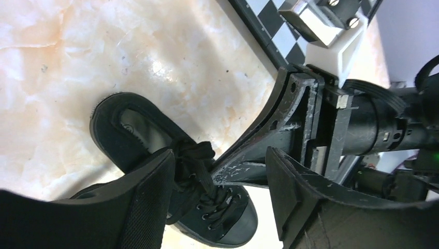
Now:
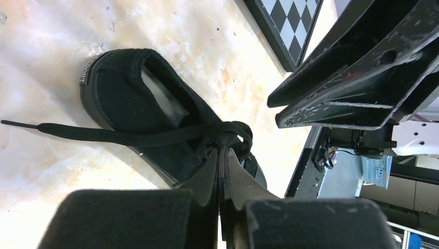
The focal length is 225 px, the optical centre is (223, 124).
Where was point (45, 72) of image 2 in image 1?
[67, 106]
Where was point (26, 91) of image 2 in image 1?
[51, 120]
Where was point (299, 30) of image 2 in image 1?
hidden
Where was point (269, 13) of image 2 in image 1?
[284, 56]
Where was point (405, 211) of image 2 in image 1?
out of view
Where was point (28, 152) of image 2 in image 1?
[45, 165]
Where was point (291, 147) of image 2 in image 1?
hidden
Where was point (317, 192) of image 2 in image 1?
hidden
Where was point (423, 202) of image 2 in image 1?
out of view
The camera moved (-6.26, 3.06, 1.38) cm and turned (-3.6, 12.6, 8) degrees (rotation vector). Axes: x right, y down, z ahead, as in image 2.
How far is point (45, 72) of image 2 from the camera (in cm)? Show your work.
Same point in image 1: (67, 106)
Lens distortion: small
Without the rotation = (67, 106) rotated by (3.6, -12.6, -8) degrees = (-24, 117)
Shift in x = -24 − 45 = -69 px
Pixels from centre = -24 − 223 = -247 px
Depth = (focal length × move right − pixels from centre × move ahead) ÷ shift = (225 × (-6.26) − (-247) × 1.38) ÷ (-69) = (-1408.5 − (-340.86)) ÷ (-69) = -1067.64 ÷ (-69) = 15.5 cm
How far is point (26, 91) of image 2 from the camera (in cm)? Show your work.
Same point in image 1: (51, 120)
Lens distortion: small
Without the rotation = (51, 120) rotated by (3.6, -12.6, -8) degrees = (-44, 137)
Shift in x = -44 − 26 = -70 px
Pixels from centre = -44 − 223 = -267 px
Depth = (focal length × move right − pixels from centre × move ahead) ÷ shift = (225 × (-6.26) − (-267) × 1.38) ÷ (-70) = (-1408.5 − (-368.46)) ÷ (-70) = -1040.04 ÷ (-70) = 14.9 cm
